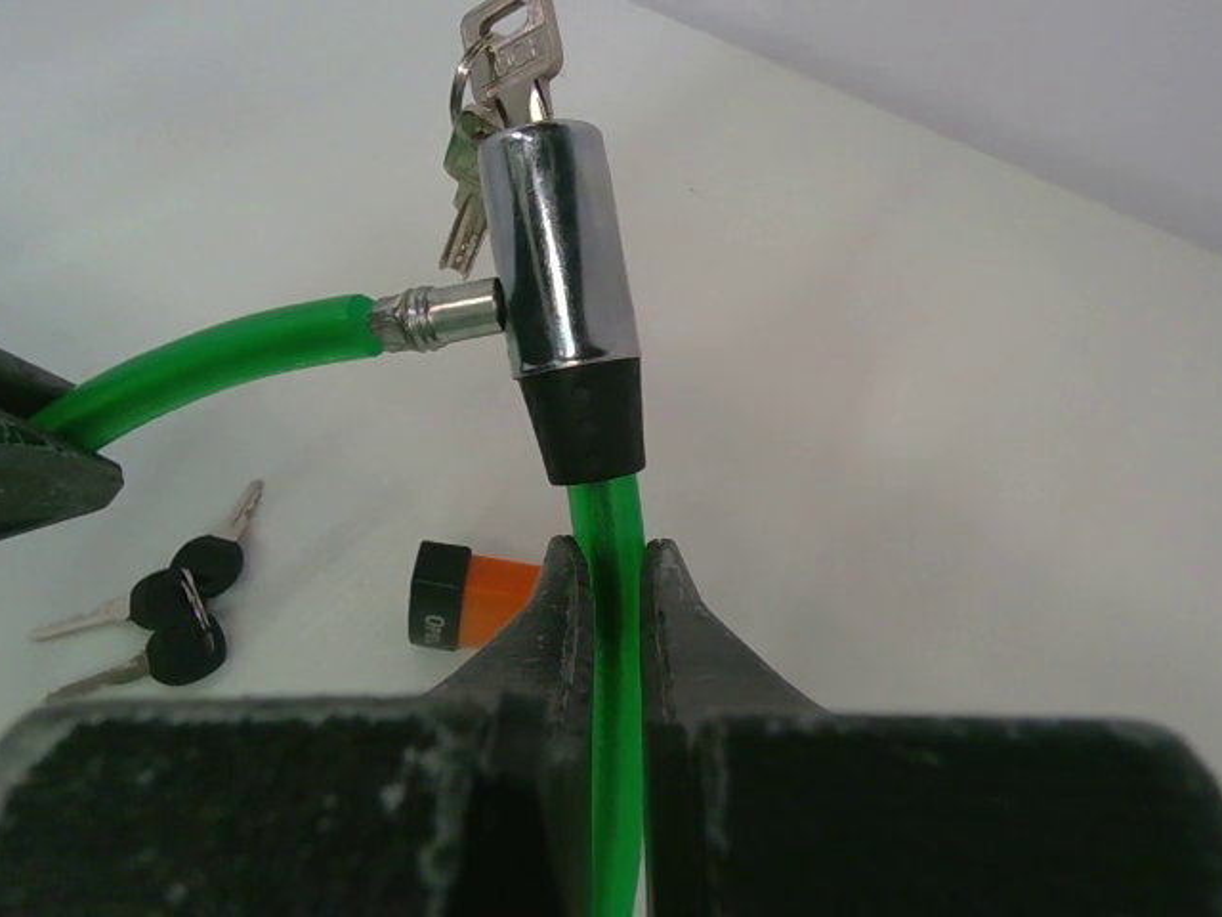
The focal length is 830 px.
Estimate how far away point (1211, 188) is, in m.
0.479
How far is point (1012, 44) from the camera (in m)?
0.493
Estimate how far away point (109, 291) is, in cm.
37.2
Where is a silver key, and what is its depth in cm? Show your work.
Position in the image: (518, 62)
Edge pixels: (475, 67), (561, 51)
Size in the image = √((561 − 475)² + (67 − 51)²) = 87 px
Physical size ≈ 1.3 cm
Distance = focal length × physical size / size in the image = 830 × 1.3 / 87 = 12.4 cm
